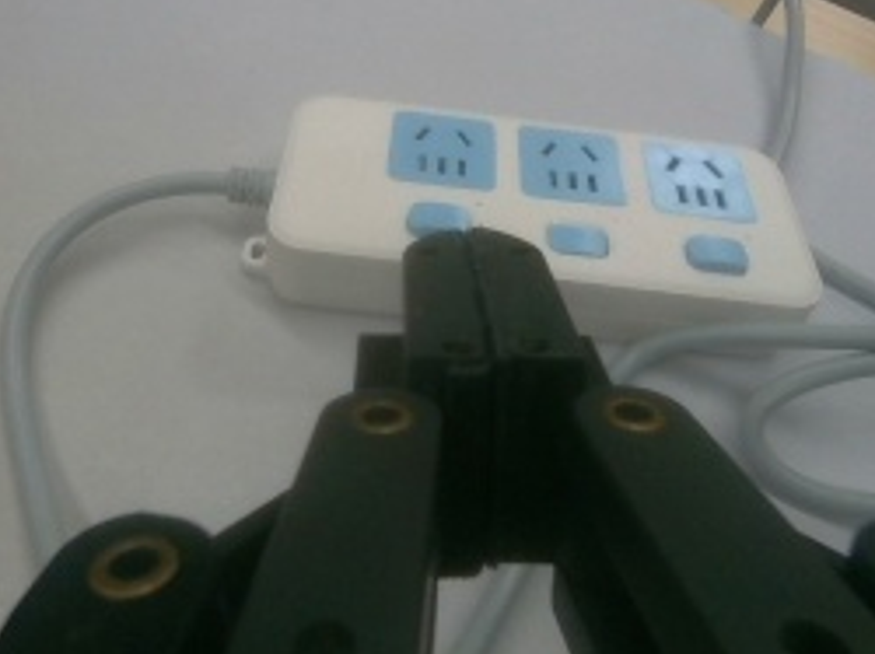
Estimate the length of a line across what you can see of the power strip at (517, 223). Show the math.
True span ≈ 16.3 cm
Endpoints: (273, 195), (809, 258)
Span in the image = √((809 − 273)² + (258 − 195)²) = 540 px
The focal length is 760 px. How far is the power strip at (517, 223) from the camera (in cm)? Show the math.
Depth = focal length × true span ÷ span in the image = 760 × 16.3 ÷ 540 = 22.9 cm
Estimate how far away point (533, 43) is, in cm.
34.5
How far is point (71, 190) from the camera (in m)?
0.261
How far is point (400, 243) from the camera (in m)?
0.219
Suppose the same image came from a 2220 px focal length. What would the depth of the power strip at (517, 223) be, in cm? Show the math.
Depth = focal length × true span ÷ span in the image = 2220 × 16.3 ÷ 540 = 67.0 cm
